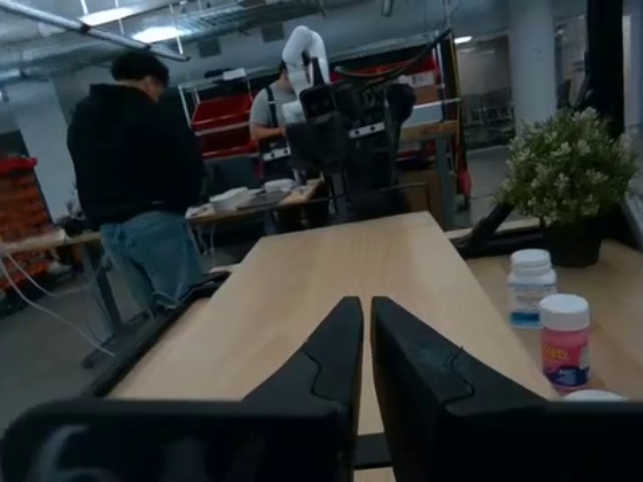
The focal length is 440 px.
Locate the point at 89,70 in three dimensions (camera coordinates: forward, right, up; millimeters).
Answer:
(4924, -2610, 1920)

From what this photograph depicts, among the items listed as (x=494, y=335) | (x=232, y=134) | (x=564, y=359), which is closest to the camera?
(x=494, y=335)

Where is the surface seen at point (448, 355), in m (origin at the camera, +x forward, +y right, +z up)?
(0.072, 0.021, -0.019)

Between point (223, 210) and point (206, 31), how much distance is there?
345.1 centimetres

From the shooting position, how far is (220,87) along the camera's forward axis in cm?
484.7

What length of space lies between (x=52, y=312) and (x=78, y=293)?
0.804 ft

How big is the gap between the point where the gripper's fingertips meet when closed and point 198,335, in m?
0.218

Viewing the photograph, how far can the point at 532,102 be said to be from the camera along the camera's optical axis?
15.734 ft

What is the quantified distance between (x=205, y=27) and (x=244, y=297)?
525.9cm

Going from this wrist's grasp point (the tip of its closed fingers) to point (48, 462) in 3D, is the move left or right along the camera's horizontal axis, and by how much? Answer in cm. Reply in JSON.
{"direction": "left", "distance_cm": 3.4}

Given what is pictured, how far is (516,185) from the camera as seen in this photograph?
59.7cm

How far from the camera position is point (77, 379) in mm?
2592

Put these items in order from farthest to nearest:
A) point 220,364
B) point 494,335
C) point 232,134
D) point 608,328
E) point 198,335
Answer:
point 232,134 → point 608,328 → point 198,335 → point 220,364 → point 494,335

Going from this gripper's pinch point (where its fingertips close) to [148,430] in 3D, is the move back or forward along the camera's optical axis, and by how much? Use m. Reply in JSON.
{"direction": "back", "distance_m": 0.076}

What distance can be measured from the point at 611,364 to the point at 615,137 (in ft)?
1.250

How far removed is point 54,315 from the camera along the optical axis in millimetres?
3792

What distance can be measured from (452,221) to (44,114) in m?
4.698

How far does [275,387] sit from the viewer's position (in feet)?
0.203

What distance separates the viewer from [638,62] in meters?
5.075

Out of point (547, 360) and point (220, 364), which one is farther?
point (547, 360)

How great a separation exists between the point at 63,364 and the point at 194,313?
2.665 metres

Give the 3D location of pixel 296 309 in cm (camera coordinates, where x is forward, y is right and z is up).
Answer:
(29.6, -1.7, -4.7)

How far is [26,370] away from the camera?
2.867m

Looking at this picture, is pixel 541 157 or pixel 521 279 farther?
pixel 541 157

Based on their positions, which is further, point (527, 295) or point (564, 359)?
point (527, 295)

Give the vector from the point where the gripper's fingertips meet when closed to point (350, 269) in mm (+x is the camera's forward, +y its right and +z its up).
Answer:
(241, 11, -3)

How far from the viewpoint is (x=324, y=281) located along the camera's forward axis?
0.335m
